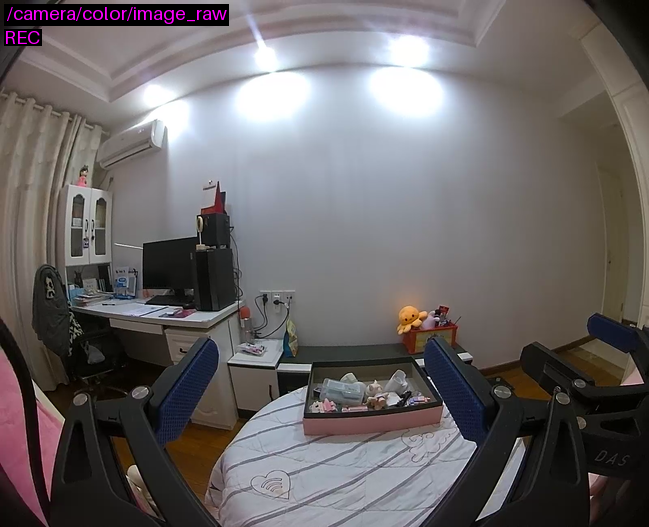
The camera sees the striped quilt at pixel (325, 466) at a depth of 0.31m.
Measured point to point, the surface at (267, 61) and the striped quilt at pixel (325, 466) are 2.23m apart.
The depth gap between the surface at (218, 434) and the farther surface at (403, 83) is 0.35m.
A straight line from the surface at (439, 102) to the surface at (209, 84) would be 1.89m long.
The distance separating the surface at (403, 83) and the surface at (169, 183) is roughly 2.02m.
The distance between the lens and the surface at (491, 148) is 1.46m.
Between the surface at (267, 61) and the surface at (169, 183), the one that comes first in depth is the surface at (267, 61).
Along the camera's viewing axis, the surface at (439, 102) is 1.47m out.
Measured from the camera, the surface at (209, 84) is 1.55m away.
